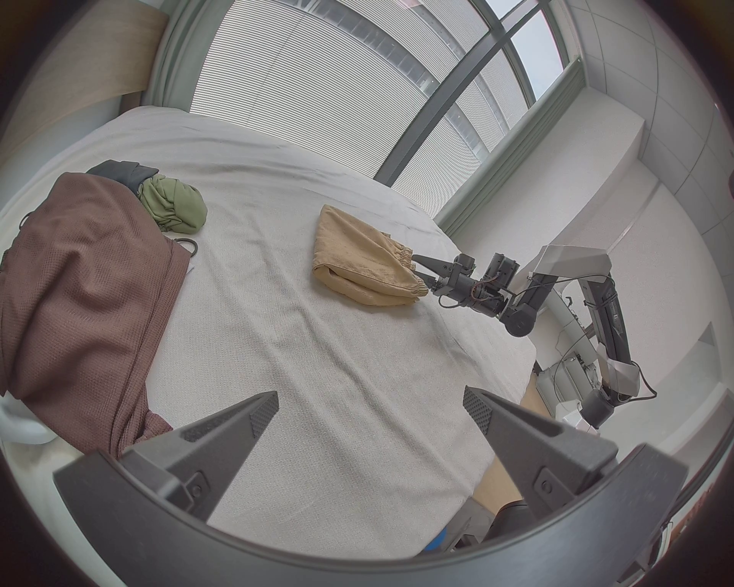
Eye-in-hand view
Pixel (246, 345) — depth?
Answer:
0.193 m
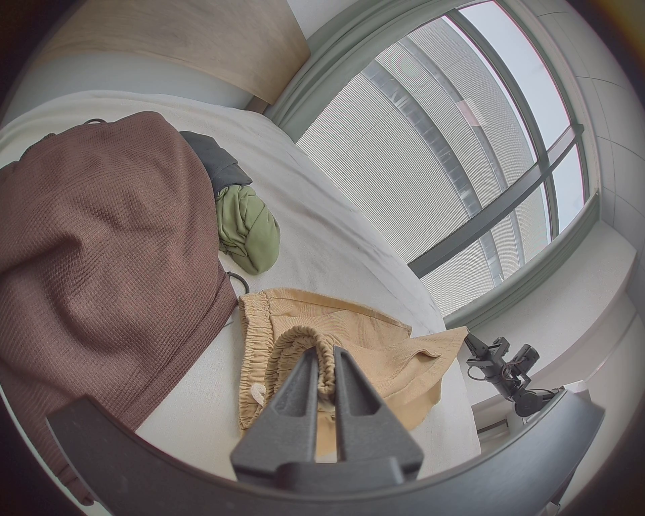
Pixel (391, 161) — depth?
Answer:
1.018 m
